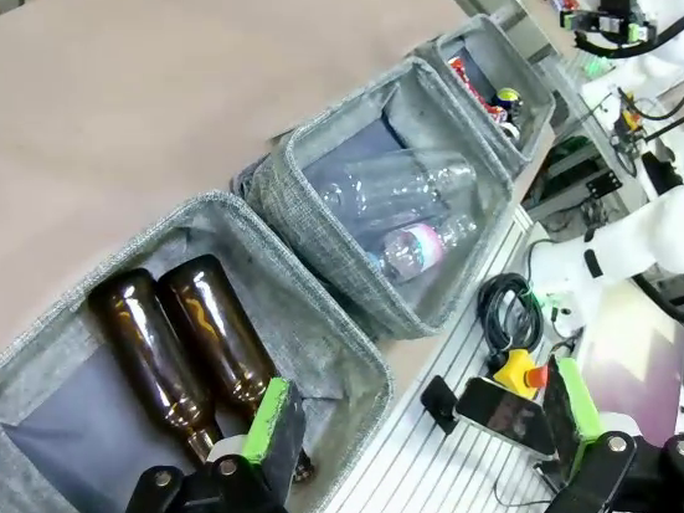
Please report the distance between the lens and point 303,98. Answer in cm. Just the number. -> 51.5
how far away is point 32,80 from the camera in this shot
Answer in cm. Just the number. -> 33.7
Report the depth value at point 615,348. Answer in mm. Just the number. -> 875
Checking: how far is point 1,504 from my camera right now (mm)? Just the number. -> 201
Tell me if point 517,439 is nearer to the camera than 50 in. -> Yes.
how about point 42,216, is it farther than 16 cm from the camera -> Yes.
